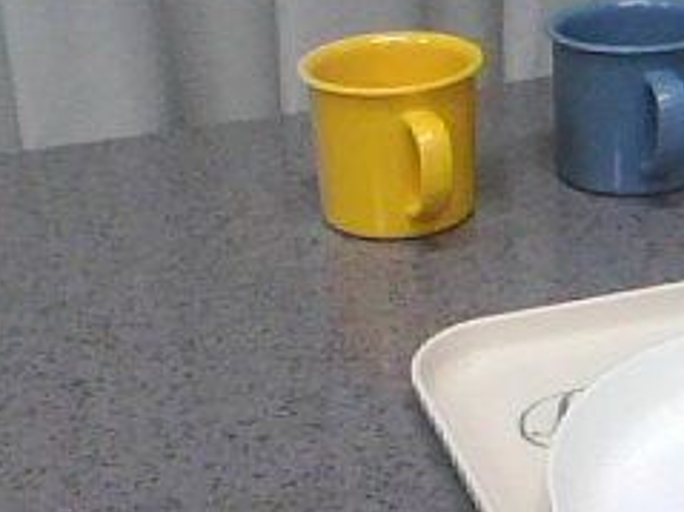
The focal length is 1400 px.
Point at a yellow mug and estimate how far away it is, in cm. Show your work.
Position in the image: (390, 92)
Edges: (316, 135), (473, 135)
Span in pixels = 473 - 316 = 157 px
Actual span: about 6.7 cm
Depth = focal length * actual span / span in pixels = 1400 * 6.7 / 157 = 59.7 cm
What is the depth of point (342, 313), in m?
0.541
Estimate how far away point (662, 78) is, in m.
0.584
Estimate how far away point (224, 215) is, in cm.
63.5
